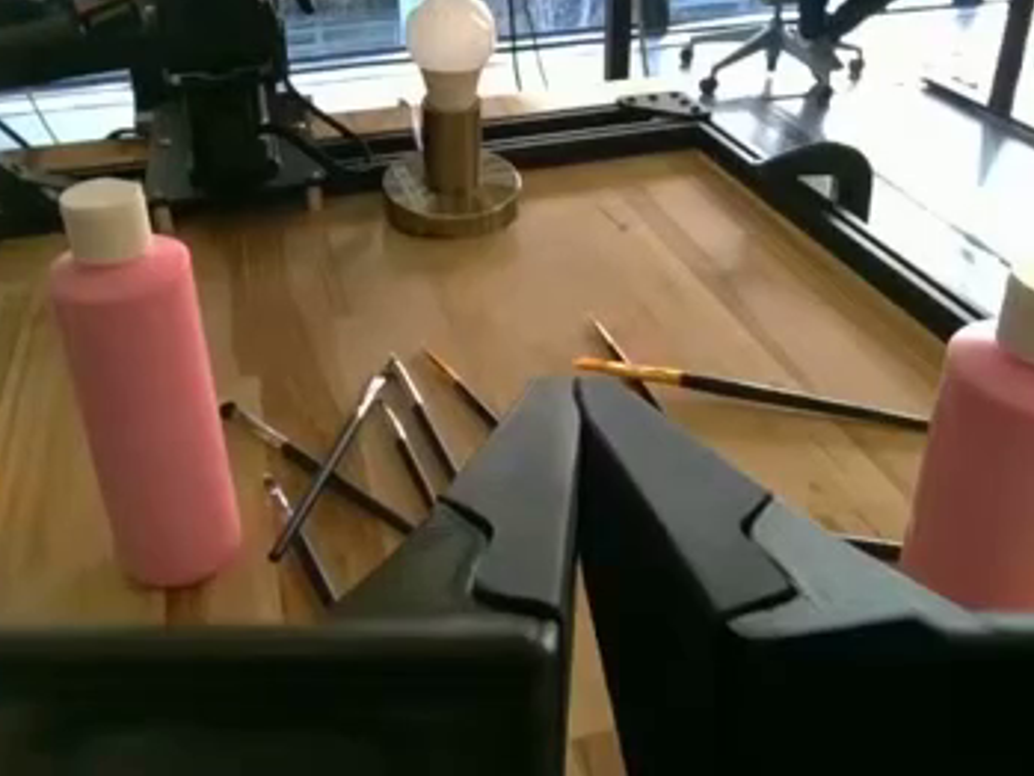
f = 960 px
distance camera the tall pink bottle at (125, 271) 324 millimetres.
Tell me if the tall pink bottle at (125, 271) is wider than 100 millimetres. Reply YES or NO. NO
